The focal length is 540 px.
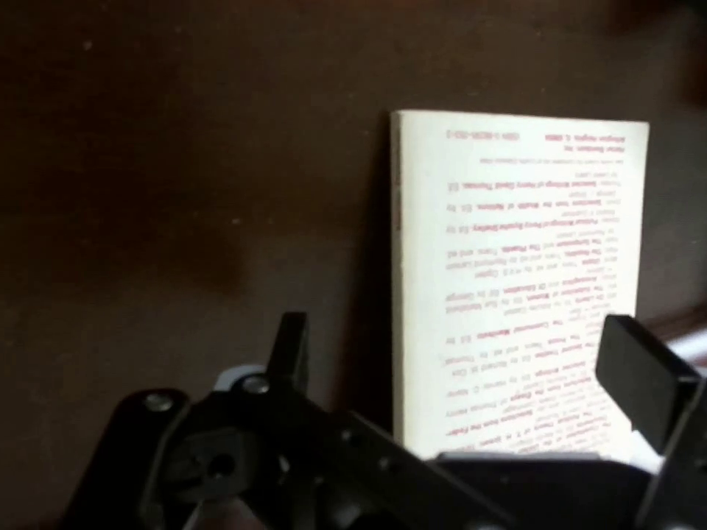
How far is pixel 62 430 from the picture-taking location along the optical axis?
0.541 ft

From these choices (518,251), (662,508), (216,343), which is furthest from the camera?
(518,251)

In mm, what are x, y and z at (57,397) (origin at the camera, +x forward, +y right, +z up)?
(161, -89, -40)

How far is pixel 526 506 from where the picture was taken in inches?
3.34

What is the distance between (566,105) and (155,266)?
0.557 feet

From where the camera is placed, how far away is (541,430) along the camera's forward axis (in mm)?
224

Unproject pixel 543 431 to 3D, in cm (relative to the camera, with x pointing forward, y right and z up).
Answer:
(22.5, 7.9, -6.9)

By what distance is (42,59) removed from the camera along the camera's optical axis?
13.4 centimetres

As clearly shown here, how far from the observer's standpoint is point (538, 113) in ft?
0.702

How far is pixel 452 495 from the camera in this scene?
76mm

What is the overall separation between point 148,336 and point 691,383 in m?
0.148

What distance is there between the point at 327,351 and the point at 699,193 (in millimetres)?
214

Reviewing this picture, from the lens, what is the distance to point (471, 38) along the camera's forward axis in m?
0.189

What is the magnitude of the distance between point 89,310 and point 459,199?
126mm

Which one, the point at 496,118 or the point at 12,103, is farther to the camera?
the point at 496,118

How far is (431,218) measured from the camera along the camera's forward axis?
0.188m

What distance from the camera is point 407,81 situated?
18.3 centimetres

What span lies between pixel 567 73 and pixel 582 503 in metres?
0.179

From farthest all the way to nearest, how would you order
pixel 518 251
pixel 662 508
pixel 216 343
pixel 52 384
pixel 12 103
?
pixel 518 251, pixel 216 343, pixel 52 384, pixel 12 103, pixel 662 508

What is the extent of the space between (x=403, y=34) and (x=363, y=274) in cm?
8.2

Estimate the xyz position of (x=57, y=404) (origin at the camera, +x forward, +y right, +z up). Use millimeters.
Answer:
(162, -89, -42)

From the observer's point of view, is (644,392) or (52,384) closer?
(644,392)

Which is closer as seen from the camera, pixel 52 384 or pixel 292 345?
pixel 292 345
